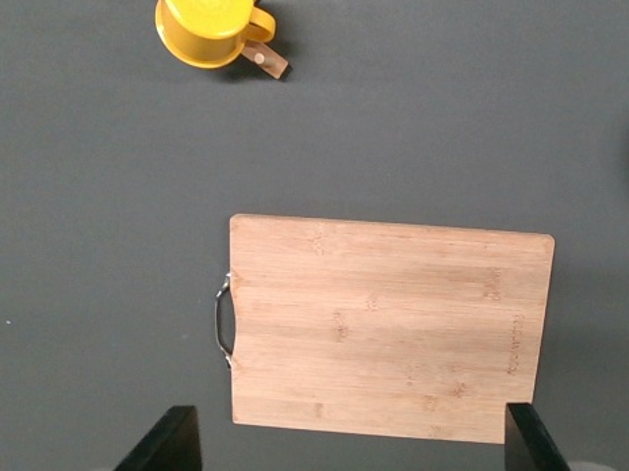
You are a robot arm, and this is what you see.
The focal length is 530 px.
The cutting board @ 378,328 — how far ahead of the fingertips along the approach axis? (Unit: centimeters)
About 39.2 cm along the axis.
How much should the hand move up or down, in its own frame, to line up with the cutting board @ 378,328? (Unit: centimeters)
Go 6.6 cm down.
